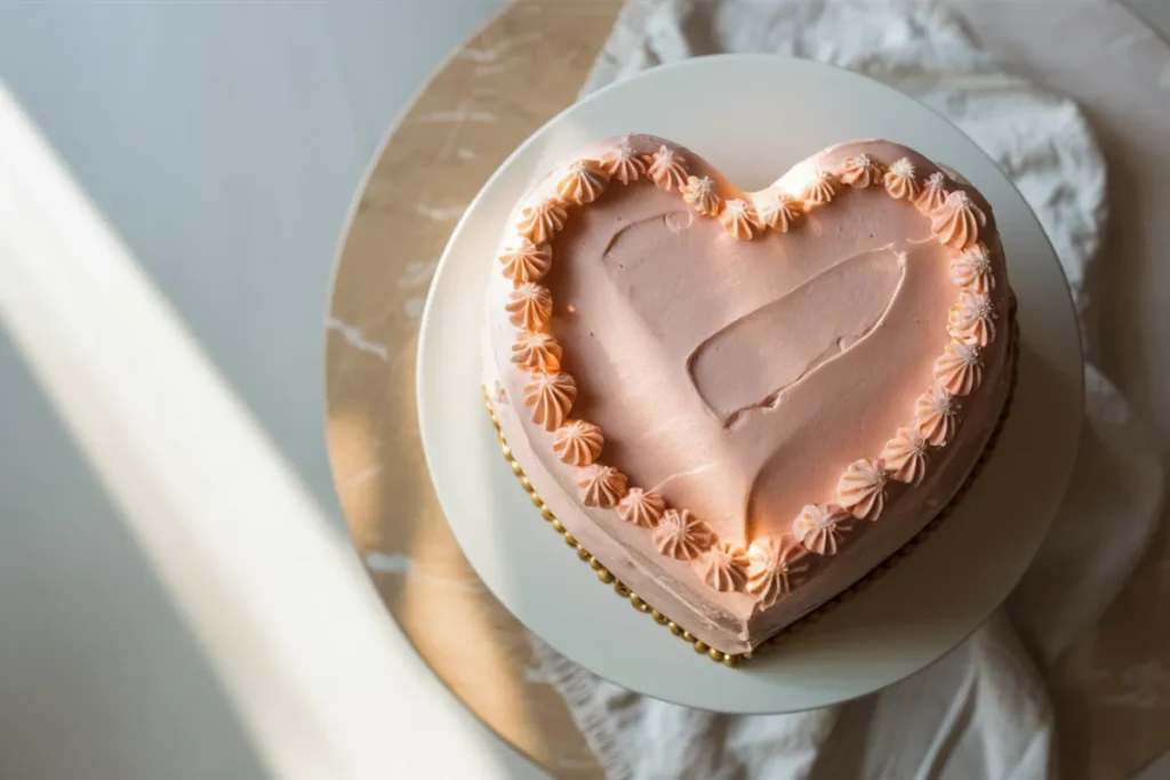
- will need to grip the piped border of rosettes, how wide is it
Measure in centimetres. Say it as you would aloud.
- Eighteen centimetres.
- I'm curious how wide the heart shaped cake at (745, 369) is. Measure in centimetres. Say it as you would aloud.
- Twenty centimetres.
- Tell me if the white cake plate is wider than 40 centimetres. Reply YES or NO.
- NO.
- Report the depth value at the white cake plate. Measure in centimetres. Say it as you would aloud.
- Sixty-six centimetres.
